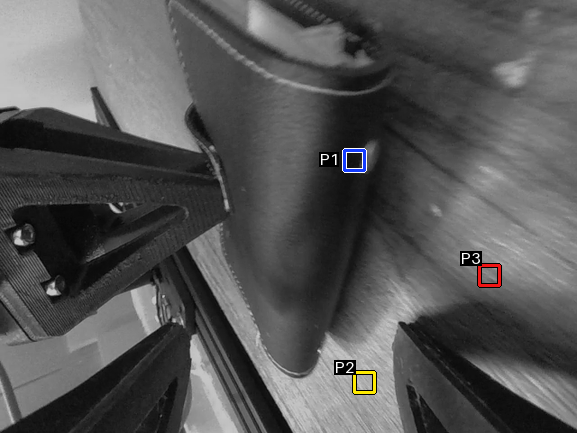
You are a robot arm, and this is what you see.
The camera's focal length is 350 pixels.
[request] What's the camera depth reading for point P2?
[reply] 12.1 centimeters.
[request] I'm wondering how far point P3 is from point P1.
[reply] 3.7 centimeters.
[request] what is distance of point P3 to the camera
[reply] 7.1 centimeters.
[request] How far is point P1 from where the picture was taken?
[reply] 6.6 centimeters.
